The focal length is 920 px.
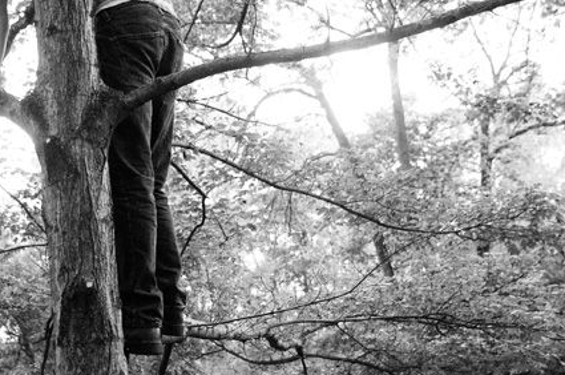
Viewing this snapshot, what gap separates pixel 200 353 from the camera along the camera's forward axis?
6450mm

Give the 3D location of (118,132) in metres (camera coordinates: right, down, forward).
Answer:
(-0.50, -0.17, 2.79)

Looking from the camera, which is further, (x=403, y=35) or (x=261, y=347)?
(x=261, y=347)

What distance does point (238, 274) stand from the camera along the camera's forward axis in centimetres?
681

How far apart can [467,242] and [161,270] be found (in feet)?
11.5

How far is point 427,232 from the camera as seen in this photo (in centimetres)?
523

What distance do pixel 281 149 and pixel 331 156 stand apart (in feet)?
1.14

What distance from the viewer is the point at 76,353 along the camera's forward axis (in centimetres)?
229

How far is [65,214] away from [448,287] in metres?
3.96

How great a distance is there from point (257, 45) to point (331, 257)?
225 centimetres

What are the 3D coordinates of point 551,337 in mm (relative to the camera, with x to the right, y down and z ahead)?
(1821, 1019, 6282)

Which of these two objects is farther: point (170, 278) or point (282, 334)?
point (282, 334)

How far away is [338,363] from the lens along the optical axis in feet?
23.2

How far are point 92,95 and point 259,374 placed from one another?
5602mm

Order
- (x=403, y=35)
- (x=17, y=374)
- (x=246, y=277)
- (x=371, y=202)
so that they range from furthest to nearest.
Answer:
1. (x=17, y=374)
2. (x=246, y=277)
3. (x=371, y=202)
4. (x=403, y=35)

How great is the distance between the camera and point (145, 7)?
290 cm

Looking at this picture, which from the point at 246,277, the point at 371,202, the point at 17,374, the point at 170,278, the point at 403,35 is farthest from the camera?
the point at 17,374

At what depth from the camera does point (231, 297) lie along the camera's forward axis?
21.6 feet

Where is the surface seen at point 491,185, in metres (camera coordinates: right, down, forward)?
(1.53, -0.01, 6.83)

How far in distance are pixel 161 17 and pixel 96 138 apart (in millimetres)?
613

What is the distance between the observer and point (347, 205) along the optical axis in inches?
222

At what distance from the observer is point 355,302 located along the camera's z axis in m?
5.90

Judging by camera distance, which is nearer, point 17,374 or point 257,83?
point 257,83
